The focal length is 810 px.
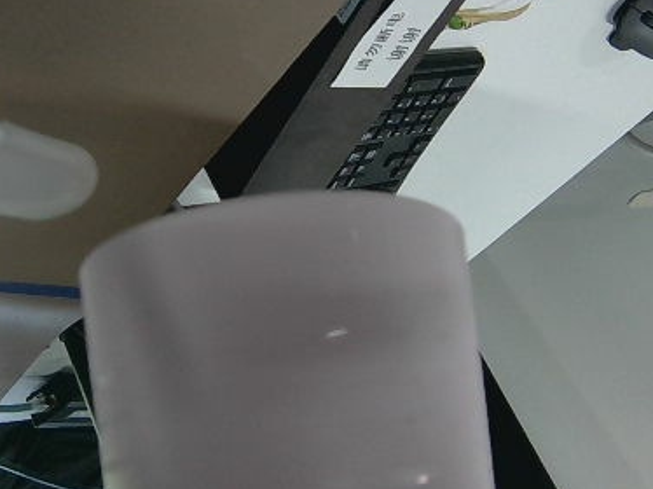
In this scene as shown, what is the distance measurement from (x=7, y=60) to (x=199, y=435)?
0.251 meters

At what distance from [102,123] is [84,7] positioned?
7.5cm

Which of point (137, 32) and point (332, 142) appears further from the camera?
point (332, 142)

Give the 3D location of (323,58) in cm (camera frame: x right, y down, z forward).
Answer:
(-0.1, -11.4, 48.8)

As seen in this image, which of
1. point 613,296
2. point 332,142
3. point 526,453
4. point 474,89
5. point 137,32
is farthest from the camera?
point 613,296

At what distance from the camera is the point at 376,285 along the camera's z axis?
0.124 meters

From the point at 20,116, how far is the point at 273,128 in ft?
0.687

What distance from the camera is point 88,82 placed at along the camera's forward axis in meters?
0.352

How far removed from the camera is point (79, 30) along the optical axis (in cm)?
32.5

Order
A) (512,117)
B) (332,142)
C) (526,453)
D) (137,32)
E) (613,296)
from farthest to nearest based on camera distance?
(613,296) → (512,117) → (332,142) → (526,453) → (137,32)

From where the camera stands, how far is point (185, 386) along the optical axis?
12.1cm

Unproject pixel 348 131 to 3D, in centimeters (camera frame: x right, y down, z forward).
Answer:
(1.5, -8.0, 57.0)

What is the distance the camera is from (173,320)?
120 millimetres

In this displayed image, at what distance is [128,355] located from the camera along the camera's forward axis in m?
0.126

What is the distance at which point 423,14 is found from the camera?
49.4cm

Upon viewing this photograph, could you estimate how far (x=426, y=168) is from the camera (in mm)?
831

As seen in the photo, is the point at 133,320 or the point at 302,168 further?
the point at 302,168

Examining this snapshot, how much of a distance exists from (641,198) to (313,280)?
1840 millimetres

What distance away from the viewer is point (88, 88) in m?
0.356

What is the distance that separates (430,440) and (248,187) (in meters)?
0.447

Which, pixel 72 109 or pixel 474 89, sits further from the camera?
pixel 474 89

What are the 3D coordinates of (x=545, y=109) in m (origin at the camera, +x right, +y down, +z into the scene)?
(0.223, -0.139, 0.845)

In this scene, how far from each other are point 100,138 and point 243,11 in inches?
3.77
